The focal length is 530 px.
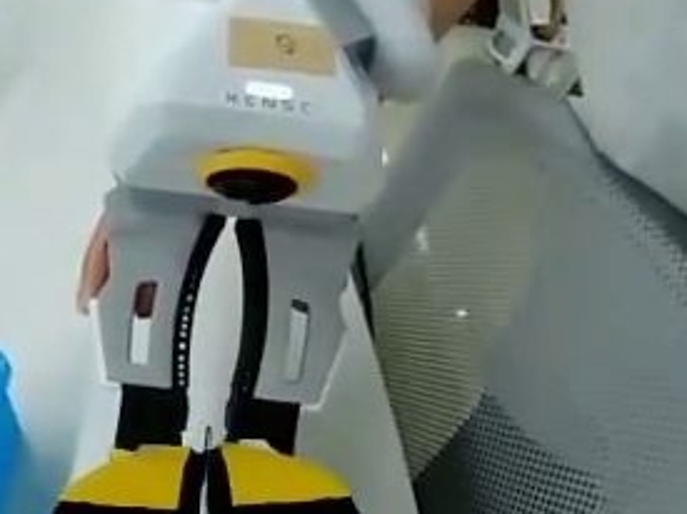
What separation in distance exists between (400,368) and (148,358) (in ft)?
0.717

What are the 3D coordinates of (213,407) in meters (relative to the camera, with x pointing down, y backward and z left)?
(0.080, -0.261, 0.065)

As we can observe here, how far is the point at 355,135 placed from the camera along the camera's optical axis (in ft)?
0.396

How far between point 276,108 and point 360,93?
0.025m

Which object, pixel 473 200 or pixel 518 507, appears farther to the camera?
pixel 473 200

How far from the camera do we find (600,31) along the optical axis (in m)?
0.232

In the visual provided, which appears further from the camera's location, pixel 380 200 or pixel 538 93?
pixel 380 200

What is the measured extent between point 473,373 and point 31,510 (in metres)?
0.249

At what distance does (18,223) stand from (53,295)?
95 millimetres

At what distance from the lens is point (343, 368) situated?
300mm

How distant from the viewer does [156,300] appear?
0.521ft

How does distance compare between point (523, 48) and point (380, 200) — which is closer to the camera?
point (380, 200)

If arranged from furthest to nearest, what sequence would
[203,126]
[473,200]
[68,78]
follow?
[68,78] → [473,200] → [203,126]

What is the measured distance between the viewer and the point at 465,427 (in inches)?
11.64

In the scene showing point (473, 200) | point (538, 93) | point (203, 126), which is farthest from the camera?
point (473, 200)

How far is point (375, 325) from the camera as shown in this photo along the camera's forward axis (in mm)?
371

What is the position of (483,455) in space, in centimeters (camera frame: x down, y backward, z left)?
(11.2, -28.1, -8.6)

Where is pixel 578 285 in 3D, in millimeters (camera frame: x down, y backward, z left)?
(18, -268, -130)

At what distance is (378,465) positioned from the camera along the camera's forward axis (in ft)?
0.827

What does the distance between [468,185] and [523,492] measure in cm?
19.0

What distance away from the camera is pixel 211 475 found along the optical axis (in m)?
0.111

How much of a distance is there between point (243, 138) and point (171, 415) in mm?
94

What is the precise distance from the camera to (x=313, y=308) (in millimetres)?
171
